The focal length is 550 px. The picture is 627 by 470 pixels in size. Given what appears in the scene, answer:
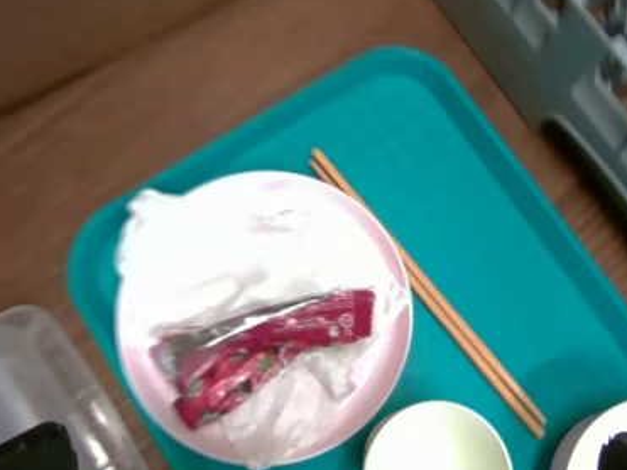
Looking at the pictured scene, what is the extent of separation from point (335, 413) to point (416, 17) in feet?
0.990

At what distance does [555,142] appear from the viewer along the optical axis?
399mm

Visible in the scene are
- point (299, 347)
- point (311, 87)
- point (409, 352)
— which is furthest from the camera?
point (311, 87)

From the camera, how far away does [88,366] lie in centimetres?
35.6

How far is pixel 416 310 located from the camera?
14.60 inches

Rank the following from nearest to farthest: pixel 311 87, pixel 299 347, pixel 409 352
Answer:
1. pixel 299 347
2. pixel 409 352
3. pixel 311 87

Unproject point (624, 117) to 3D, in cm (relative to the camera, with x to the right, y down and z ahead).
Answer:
(19.5, -7.4, 33.7)

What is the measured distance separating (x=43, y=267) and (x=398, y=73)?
0.937 feet

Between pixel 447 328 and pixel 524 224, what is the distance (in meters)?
0.097

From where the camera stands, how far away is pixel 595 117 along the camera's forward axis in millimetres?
348

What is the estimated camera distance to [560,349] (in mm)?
366

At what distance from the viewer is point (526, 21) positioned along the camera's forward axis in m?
0.360

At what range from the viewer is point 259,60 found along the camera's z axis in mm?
418

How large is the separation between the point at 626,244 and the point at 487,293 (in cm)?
11.1

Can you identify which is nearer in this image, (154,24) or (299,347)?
(299,347)

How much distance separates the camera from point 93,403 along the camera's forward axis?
34.6 centimetres

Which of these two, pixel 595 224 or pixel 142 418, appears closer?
pixel 142 418

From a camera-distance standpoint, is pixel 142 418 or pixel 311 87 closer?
pixel 142 418

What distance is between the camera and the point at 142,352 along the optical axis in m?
0.353

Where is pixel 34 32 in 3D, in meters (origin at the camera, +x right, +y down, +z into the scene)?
(-0.175, -0.127, 0.358)

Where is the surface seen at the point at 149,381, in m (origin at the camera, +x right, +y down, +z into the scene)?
(-0.103, 0.092, 0.346)

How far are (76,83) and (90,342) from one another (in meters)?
0.188

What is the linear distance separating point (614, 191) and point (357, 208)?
0.582ft
